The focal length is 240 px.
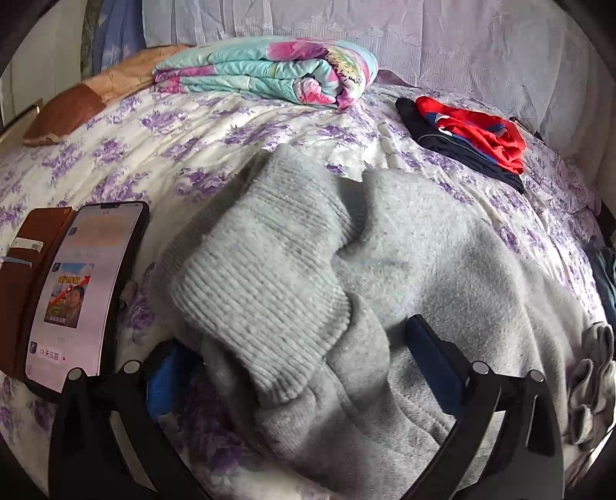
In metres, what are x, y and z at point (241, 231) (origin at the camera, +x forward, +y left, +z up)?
(0.064, 0.018, 0.006)

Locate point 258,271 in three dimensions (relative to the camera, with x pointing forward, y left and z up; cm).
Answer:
(6.1, 1.2, -0.5)

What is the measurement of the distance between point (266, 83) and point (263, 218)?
0.368 metres

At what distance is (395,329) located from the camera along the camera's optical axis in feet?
0.298

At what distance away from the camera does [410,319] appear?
0.093 metres

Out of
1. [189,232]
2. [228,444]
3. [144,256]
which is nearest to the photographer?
[228,444]

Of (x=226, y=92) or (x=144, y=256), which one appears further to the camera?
(x=226, y=92)

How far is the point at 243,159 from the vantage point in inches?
7.55

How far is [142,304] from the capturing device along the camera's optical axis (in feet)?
0.327

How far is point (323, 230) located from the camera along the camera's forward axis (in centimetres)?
7.6

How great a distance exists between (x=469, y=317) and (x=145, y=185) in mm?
249

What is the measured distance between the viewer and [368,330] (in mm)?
71

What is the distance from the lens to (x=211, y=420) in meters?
0.070

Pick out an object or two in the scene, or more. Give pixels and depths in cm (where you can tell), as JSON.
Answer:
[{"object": "lit phone", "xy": [80, 292]}, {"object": "folded floral quilt", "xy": [269, 73], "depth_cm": 30.6}, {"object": "ribbed cuff", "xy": [269, 292], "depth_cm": 6.0}]

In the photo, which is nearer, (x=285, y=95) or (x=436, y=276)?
(x=436, y=276)

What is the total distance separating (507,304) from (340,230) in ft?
0.361

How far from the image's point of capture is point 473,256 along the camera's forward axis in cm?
11.1

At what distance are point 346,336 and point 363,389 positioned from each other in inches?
0.88
